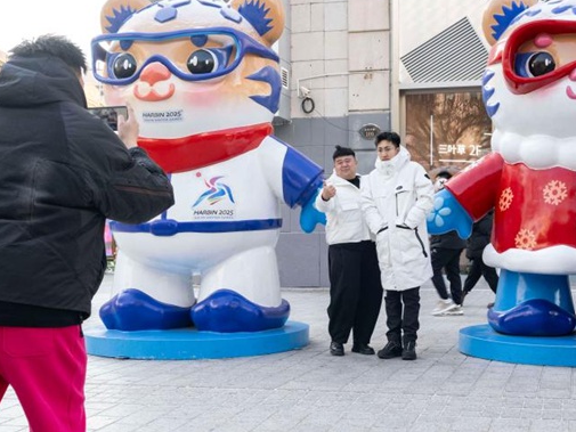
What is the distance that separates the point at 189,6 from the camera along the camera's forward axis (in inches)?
263

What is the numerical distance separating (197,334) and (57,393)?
4192 mm

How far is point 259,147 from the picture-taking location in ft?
22.3

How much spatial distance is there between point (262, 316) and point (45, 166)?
4.40m

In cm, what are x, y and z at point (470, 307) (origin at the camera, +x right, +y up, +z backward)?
(216, -108, -1037)

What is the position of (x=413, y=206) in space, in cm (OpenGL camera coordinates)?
(89, 6, -620)

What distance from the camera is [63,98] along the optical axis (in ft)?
8.29

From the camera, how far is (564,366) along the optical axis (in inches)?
232

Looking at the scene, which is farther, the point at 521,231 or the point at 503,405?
the point at 521,231

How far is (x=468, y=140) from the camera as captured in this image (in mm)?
12201

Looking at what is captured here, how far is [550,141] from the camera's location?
6159 mm

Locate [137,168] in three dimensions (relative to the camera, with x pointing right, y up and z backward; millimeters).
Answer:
(-433, 138, -2560)

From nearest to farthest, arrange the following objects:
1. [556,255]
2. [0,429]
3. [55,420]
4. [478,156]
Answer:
1. [55,420]
2. [0,429]
3. [556,255]
4. [478,156]

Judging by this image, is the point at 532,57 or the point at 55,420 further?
the point at 532,57

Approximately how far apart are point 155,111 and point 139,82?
241 millimetres

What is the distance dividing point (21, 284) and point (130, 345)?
14.0 ft

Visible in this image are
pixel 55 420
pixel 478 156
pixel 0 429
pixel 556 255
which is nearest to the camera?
pixel 55 420

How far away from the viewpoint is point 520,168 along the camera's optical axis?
6333mm

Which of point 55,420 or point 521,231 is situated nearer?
point 55,420

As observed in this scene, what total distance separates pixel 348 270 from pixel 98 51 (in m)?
2.61

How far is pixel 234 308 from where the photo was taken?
21.6 ft

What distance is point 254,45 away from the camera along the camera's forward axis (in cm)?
670

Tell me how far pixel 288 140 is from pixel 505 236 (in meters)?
6.37
